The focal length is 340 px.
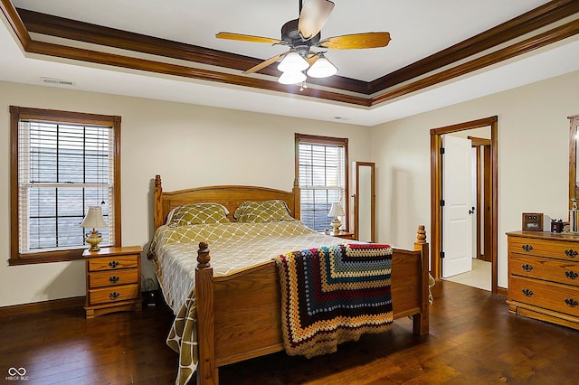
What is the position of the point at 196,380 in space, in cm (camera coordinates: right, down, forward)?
(-58, 118, 213)

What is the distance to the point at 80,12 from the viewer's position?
285 cm

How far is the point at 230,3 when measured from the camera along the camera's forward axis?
106 inches

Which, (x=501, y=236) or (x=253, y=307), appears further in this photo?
(x=501, y=236)

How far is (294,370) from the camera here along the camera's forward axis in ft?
7.64

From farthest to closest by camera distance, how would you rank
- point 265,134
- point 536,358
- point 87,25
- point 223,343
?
point 265,134 → point 87,25 → point 536,358 → point 223,343

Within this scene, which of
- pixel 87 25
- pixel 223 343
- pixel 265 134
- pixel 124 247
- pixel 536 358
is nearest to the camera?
pixel 223 343

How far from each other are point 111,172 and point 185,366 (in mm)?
2757

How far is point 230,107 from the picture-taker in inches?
175

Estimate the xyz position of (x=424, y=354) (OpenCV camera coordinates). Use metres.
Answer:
(1.00, 1.20, 2.52)

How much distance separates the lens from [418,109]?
4.69 m

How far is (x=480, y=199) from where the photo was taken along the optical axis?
5996 millimetres

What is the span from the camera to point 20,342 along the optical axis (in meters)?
2.79

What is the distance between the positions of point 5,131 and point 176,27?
2.04 metres

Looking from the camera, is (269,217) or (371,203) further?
(371,203)

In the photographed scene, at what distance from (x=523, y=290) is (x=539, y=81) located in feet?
7.02

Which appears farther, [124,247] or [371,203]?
[371,203]

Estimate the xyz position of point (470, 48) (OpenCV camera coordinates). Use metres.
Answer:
(1.81, -1.44, 3.40)

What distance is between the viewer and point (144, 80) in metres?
3.42

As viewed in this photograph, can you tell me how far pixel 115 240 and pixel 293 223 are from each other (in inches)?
81.8

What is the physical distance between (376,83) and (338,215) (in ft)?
6.14

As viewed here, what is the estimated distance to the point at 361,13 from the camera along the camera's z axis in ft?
9.36

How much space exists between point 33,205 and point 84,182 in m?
0.53
